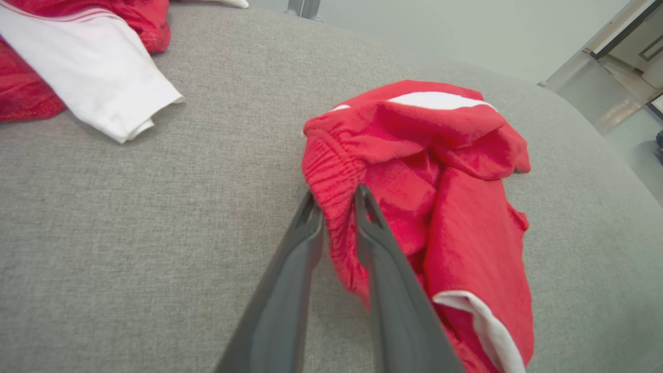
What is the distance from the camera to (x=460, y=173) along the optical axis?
189 mm

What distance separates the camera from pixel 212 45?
9.40 inches

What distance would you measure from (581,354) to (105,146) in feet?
1.30

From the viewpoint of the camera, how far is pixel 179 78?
202 mm

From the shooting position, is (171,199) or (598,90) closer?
(171,199)

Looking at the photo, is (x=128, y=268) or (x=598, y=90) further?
(x=598, y=90)

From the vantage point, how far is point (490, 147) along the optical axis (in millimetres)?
206

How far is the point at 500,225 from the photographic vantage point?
0.17 metres

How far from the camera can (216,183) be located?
6.49 inches

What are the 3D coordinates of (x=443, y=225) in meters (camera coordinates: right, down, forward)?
(0.066, 0.028, 0.146)

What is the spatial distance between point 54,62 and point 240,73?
0.12 meters

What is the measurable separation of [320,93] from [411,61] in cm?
18.5

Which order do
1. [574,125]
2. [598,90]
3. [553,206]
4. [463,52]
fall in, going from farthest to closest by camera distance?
[598,90] > [463,52] > [574,125] > [553,206]

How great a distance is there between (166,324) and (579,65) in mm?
3993

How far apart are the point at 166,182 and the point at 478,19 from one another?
90.6cm

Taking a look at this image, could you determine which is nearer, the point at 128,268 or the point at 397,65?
the point at 128,268

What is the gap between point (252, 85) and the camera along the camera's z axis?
222 mm

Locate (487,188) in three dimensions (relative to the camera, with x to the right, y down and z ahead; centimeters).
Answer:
(12.1, 0.8, 19.3)

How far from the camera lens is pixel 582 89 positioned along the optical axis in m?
2.17

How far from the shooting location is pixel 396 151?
0.14 meters

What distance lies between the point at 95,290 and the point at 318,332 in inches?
4.61

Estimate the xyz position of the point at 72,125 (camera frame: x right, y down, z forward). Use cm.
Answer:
(-16.7, -3.4, 15.6)

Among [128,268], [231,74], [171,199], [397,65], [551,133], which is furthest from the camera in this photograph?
[551,133]
